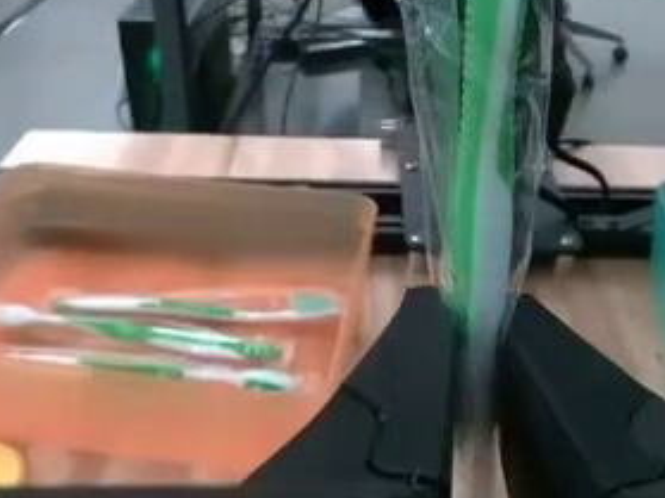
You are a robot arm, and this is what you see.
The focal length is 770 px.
Q: distance between the wrapped green toothbrush @ (x=477, y=39) and pixel (x=67, y=263) in inches?
=> 20.1 inches.
Roughly how far is pixel (x=115, y=394) from pixel (x=532, y=139) in the actual scene in inches?
=> 13.4 inches.
Pixel (x=158, y=279): more than 30 inches from the lens or not? Return a boolean.
=> False
Let me check the distance from pixel (x=48, y=32) to pixel (x=282, y=253). (Unit: inches)
=> 125.8 inches.
I'd like the distance from the camera to pixel (x=115, y=394). (Unit: inches)
=> 15.8 inches.
If you stretched a string from pixel (x=196, y=368) straight to pixel (x=158, y=279), how long would it be in inches?
=> 4.0 inches.
Could you check which is nearer to the camera, the wrapped green toothbrush @ (x=477, y=39) or pixel (x=196, y=368)?
=> The wrapped green toothbrush @ (x=477, y=39).
